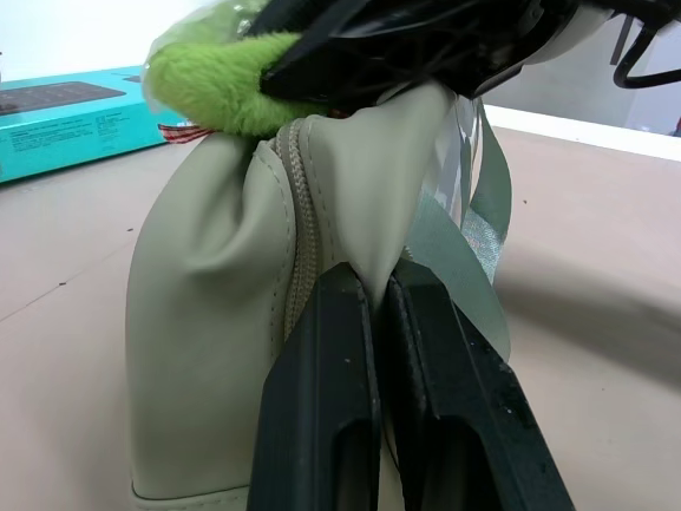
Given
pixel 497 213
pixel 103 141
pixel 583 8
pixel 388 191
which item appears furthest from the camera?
pixel 103 141

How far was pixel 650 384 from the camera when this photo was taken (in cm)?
23.5

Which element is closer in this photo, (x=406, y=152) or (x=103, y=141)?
(x=406, y=152)

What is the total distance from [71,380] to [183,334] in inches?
6.17

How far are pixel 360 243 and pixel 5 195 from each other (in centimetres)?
38.7

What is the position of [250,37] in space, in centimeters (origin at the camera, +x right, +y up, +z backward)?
(-2.3, 5.6, -11.7)

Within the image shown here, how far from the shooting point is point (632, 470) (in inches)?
7.63

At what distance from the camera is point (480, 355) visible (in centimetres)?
6.6

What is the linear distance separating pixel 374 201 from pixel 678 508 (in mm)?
187

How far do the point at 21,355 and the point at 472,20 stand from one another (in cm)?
25.1

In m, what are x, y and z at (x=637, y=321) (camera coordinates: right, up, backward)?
(0.175, -0.039, -0.274)

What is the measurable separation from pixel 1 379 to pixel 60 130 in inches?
9.14

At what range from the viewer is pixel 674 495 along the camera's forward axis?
7.33 inches

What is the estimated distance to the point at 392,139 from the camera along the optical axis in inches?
4.20

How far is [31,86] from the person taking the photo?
1.420 ft

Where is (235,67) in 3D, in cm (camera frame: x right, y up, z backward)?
(-2.4, 4.3, -10.5)

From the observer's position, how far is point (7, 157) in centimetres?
34.7

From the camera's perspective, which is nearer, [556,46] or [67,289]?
[556,46]

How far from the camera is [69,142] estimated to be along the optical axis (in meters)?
0.379

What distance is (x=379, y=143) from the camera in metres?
0.105

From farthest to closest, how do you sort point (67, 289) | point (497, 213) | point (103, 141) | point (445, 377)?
point (103, 141), point (67, 289), point (497, 213), point (445, 377)

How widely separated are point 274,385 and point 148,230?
0.058 m
